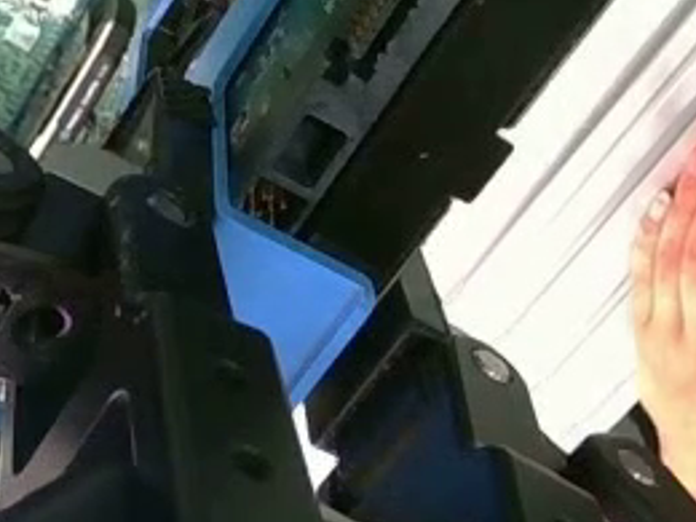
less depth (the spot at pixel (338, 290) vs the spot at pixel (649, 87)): the spot at pixel (338, 290)
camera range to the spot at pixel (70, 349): 4.3 inches
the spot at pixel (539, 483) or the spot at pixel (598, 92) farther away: the spot at pixel (598, 92)
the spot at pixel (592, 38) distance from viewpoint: 20.4 inches
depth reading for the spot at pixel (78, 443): 3.9 inches
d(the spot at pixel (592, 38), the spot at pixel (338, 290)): 16.4 inches
